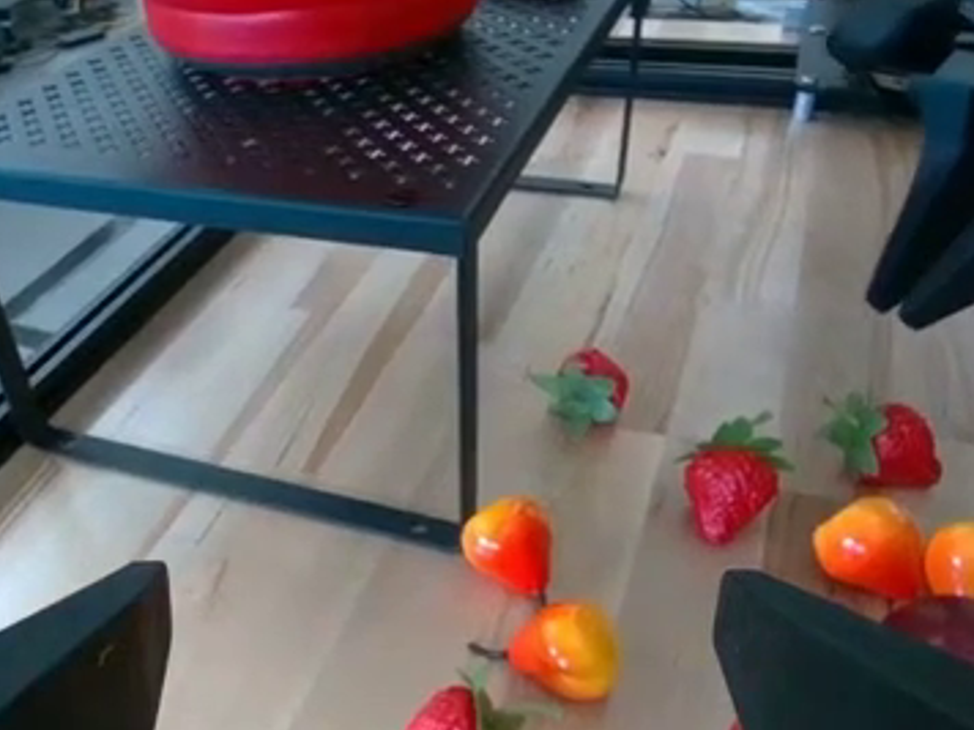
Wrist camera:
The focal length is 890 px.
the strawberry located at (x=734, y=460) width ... 3.7 cm
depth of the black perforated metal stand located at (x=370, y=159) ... 28.7 cm
